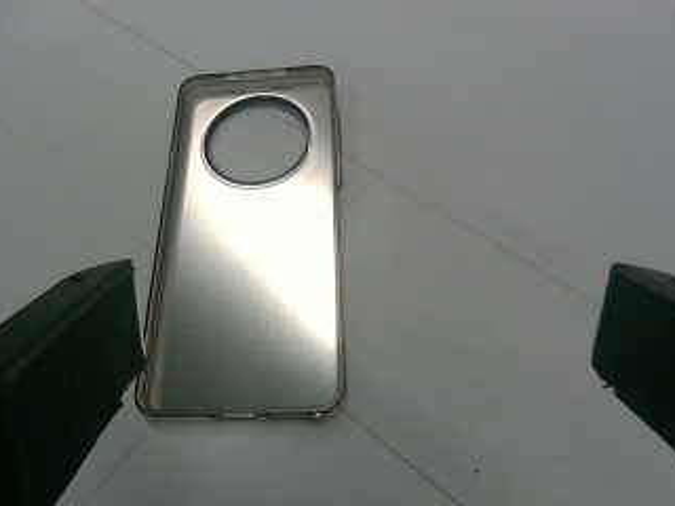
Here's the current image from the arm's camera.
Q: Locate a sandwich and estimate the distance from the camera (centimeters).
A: I can't spot any sandwich.
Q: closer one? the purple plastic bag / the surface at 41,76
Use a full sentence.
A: I don't see any purple plastic bag in this image.
